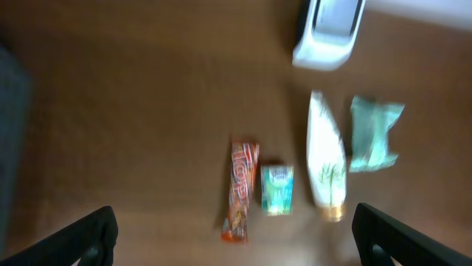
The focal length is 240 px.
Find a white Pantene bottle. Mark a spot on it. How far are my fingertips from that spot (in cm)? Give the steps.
Where the fingertips would meet: at (234, 218), depth ~ 9.5 cm
White Pantene bottle: at (325, 147), depth ~ 39.4 cm
Ahead = object depth - fingertip depth = 39.4 - 9.5 = 29.9 cm
Right of the fingertips ~ 14.7 cm
Down from the fingertips ~ -1.1 cm
Distance = sqrt(ahead**2 + right**2 + down**2) = sqrt(29.9**2 + 14.7**2 + (-1.1)**2) = 33.3 cm
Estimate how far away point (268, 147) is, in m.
0.423
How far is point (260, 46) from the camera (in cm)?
42.1
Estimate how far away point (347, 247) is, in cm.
44.8
